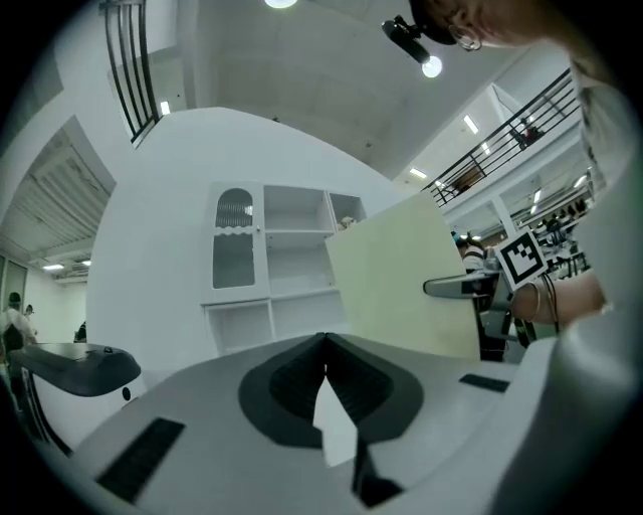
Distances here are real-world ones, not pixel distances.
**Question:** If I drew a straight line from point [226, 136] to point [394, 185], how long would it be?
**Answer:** approx 203.1 cm

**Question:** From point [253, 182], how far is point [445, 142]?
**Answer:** Straight line: 633.9 cm.

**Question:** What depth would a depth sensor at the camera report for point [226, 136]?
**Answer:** Close to 107.6 cm.

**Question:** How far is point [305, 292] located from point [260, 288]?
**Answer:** approx 22.3 cm

